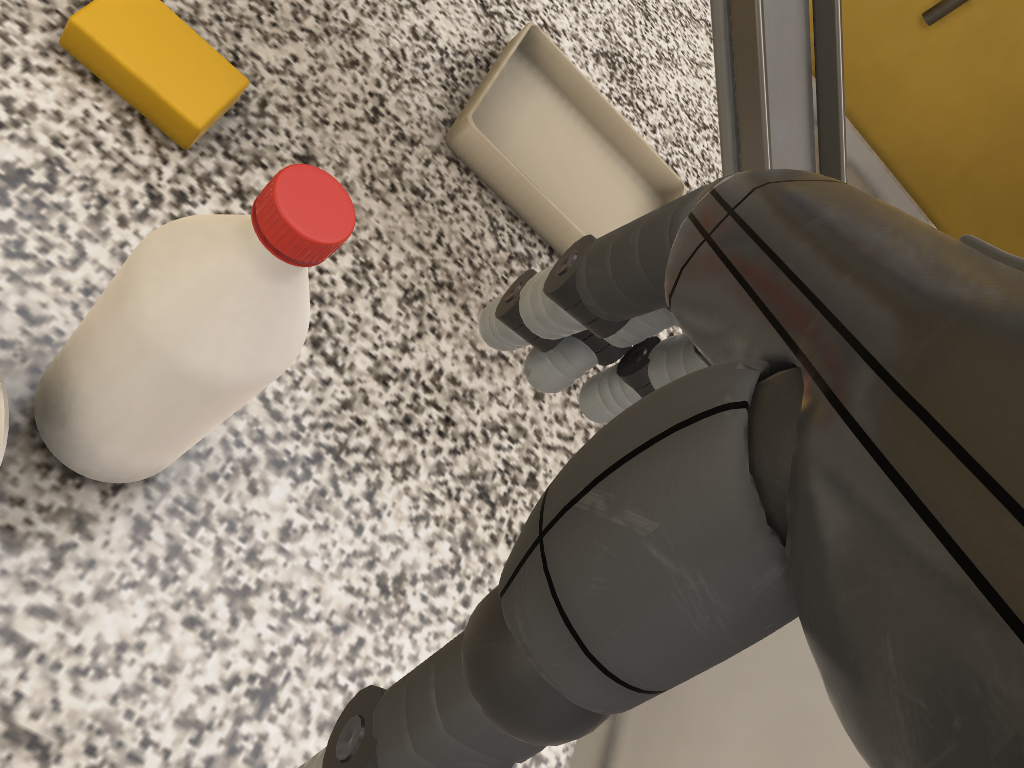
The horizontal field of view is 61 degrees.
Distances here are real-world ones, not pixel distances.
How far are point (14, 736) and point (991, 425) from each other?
427 mm

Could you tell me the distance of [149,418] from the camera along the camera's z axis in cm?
36.7

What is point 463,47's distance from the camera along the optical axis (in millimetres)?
766

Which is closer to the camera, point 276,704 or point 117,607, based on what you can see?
point 117,607

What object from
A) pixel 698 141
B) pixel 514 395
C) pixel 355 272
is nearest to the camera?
pixel 355 272

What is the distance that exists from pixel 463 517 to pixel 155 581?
0.665ft

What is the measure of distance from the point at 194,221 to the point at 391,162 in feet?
1.10

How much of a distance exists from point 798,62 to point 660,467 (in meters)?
0.56

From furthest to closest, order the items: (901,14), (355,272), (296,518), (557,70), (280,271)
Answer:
(901,14) > (557,70) > (355,272) > (296,518) > (280,271)

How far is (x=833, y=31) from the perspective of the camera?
569 millimetres

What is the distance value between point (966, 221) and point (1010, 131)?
1.496ft

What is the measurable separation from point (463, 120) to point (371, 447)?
0.28m

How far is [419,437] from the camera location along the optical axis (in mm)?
576

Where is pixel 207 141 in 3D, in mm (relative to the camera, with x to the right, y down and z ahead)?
(-193, -154, 553)

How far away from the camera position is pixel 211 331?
0.32 meters

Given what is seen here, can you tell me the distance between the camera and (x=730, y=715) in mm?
1580

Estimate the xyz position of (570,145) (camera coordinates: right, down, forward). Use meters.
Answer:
(0.054, -0.222, 0.811)

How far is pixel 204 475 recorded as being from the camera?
0.47 m

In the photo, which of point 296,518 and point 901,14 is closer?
point 296,518

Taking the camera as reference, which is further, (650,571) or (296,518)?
(296,518)

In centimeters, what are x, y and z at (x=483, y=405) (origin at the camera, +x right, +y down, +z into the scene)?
(-2.0, 1.5, 62.4)

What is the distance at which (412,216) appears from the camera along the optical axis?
64.8 centimetres

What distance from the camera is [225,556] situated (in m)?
0.46
